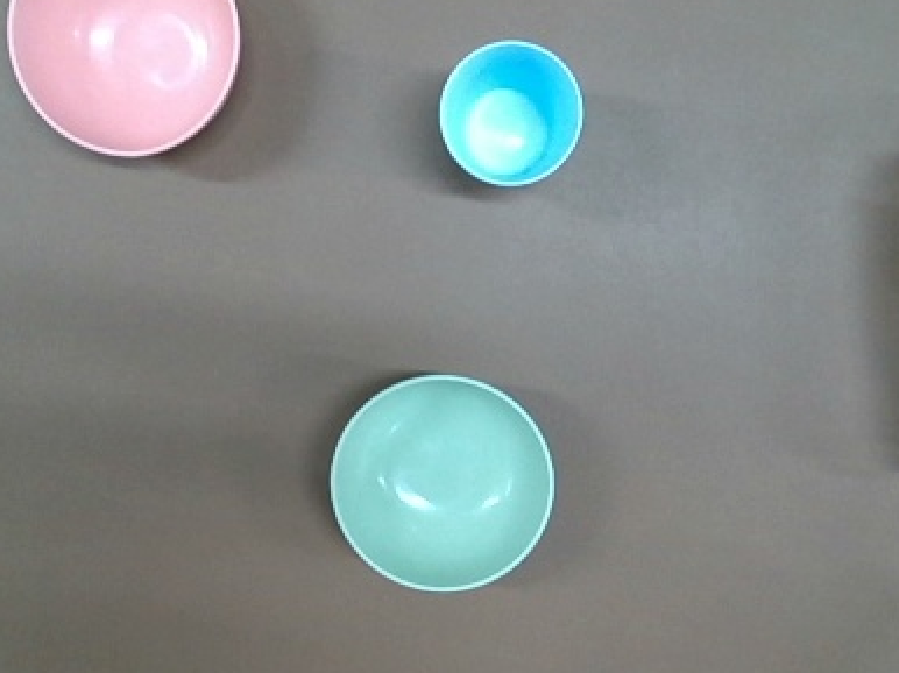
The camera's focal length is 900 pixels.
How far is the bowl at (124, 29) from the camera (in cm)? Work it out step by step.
Physical size ≈ 13.4 cm
Edges: (8, 32), (238, 32)
Apparent size = 238 − 8 = 230 px
Depth = focal length × physical size / apparent size = 900 × 13.4 / 230 = 52.4 cm
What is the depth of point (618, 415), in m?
0.58
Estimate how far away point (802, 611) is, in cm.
59.6
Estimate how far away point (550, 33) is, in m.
0.55
